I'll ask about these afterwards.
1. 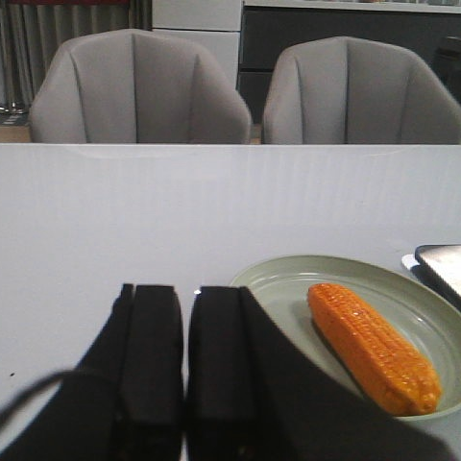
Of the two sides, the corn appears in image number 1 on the right.
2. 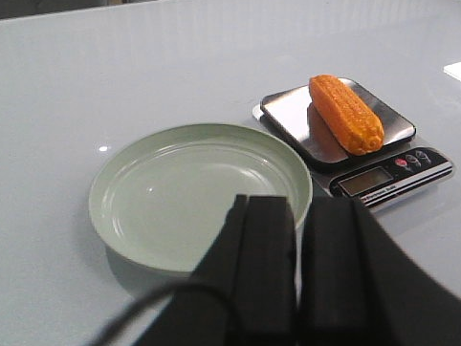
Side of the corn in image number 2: right.
